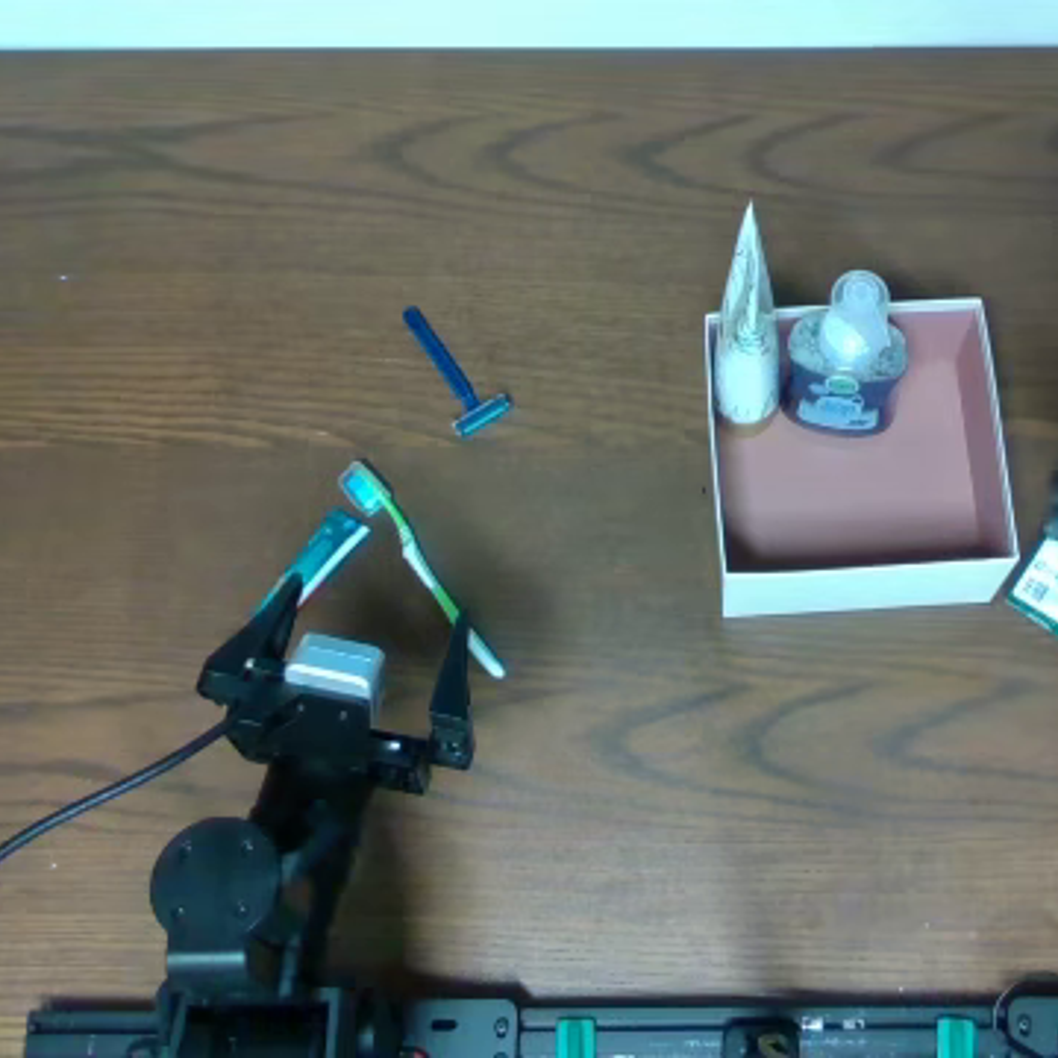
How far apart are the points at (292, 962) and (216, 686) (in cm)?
14.9
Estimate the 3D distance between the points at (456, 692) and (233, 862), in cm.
15.3
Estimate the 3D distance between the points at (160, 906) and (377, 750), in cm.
13.5
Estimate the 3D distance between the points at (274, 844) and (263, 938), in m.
0.044
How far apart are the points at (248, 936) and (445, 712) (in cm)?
15.6
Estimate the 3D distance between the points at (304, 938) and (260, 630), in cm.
16.1
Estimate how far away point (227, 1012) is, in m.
0.650
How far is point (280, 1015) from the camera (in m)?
0.646
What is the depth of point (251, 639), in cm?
70.7
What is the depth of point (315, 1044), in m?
0.633
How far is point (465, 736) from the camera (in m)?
0.712
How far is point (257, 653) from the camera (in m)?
0.707
